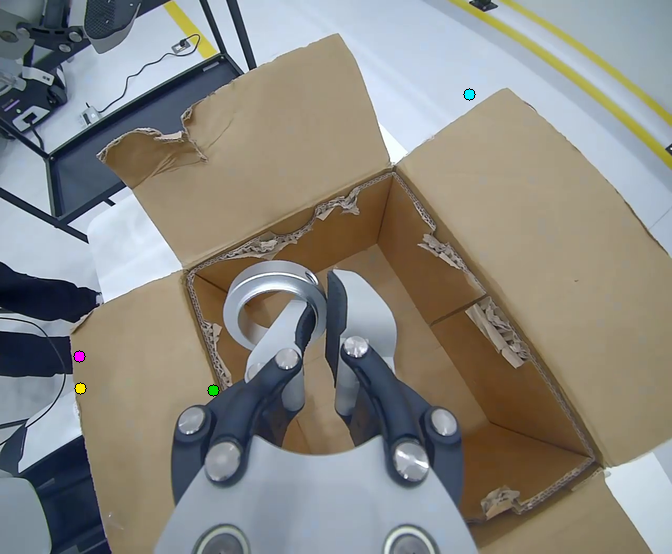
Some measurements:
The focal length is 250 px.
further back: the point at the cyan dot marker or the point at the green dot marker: The point at the cyan dot marker.
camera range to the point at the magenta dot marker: 21.8 centimeters.
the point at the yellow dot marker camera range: 20.7 centimeters.
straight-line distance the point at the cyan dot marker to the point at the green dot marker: 172.0 centimeters.
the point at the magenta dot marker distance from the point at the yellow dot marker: 2.9 centimeters.
